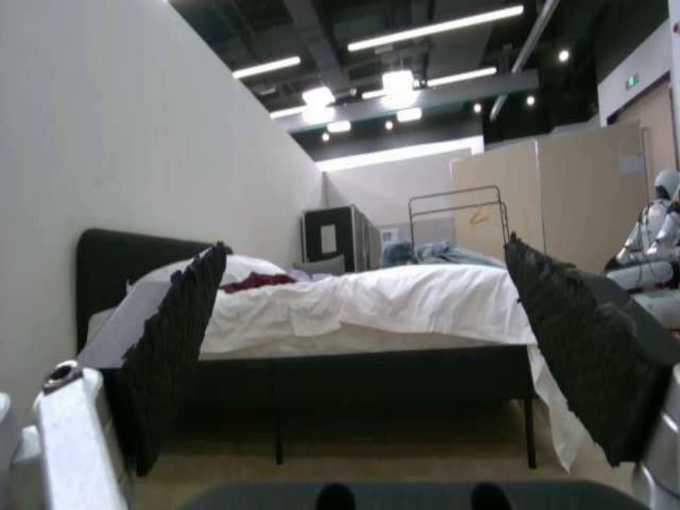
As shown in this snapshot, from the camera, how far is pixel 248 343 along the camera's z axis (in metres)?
1.399

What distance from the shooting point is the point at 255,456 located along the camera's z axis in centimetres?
144.7

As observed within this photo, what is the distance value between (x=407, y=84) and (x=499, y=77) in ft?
6.446

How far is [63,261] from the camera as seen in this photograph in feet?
5.142

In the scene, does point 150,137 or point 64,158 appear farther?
point 150,137

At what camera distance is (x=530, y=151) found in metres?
5.068

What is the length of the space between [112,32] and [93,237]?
910 millimetres

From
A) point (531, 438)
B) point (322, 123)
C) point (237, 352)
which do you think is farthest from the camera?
point (322, 123)

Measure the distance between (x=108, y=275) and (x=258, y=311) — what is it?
91.8cm

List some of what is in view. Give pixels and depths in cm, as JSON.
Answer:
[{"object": "bed", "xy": [368, 304], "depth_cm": 132.1}]

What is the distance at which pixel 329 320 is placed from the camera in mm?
1345

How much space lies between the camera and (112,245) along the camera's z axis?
69.85 inches

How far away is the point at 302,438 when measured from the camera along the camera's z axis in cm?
152.9

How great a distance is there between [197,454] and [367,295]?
37.00 inches

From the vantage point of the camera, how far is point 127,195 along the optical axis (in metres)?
1.947

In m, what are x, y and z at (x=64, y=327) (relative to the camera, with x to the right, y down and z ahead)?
(-1.290, 0.255, 1.559)

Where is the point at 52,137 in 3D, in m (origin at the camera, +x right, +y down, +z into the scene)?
(-1.332, -0.395, 1.546)

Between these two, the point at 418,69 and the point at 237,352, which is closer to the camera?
the point at 237,352
